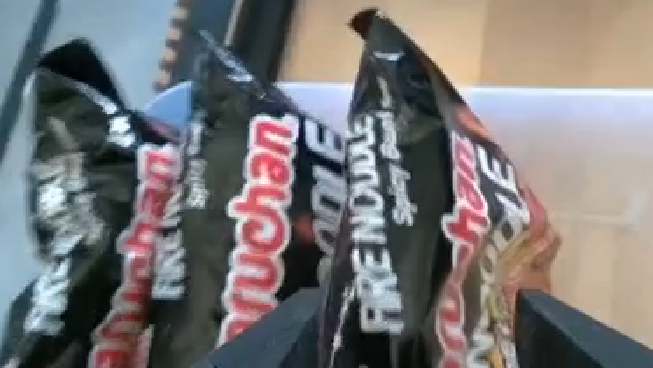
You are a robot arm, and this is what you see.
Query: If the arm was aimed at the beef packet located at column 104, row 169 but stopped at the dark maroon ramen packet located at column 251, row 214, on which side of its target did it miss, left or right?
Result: right
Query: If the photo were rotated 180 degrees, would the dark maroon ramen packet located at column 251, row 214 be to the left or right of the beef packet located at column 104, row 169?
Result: left
